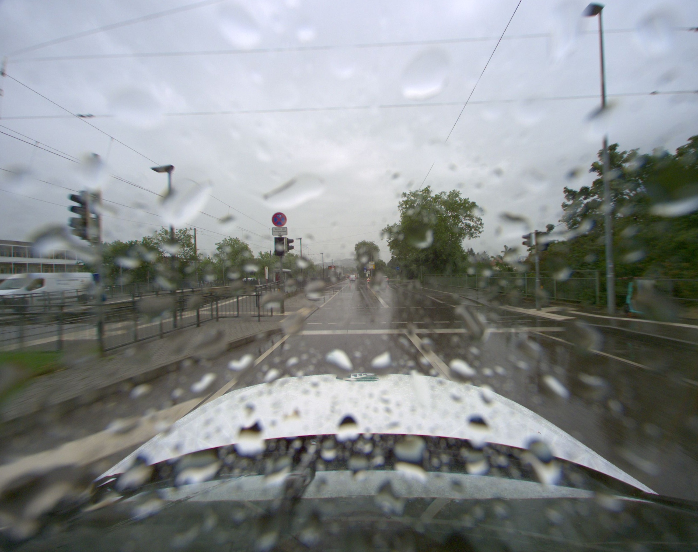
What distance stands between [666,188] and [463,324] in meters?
18.3

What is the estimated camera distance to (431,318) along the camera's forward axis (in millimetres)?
9089

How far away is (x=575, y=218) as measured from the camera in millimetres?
16527

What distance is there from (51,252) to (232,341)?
108414 mm

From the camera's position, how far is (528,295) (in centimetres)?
1370

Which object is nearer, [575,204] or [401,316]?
[401,316]

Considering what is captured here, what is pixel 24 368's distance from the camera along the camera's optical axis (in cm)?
376

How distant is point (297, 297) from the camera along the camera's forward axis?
57.5 feet

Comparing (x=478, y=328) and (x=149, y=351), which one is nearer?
(x=149, y=351)

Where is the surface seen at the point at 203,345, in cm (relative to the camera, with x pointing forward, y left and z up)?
(538, 310, -144)

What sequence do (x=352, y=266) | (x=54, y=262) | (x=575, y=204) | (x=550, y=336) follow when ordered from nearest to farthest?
(x=550, y=336) → (x=575, y=204) → (x=352, y=266) → (x=54, y=262)

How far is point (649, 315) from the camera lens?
309 inches

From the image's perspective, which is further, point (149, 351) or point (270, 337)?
point (270, 337)

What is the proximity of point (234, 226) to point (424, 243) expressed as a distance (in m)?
28.3

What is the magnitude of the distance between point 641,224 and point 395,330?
9150mm

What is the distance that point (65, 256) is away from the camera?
251ft

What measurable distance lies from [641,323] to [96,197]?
1433 centimetres

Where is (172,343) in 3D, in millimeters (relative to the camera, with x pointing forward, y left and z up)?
(5561, 3866, -1446)

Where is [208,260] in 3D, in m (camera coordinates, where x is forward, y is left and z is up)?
(56.56, 31.50, 2.96)

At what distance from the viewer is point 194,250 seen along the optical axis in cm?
4634

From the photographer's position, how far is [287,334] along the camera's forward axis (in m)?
6.86

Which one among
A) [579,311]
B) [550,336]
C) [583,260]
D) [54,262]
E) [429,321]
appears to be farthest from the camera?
[54,262]

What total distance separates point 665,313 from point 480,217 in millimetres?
30462
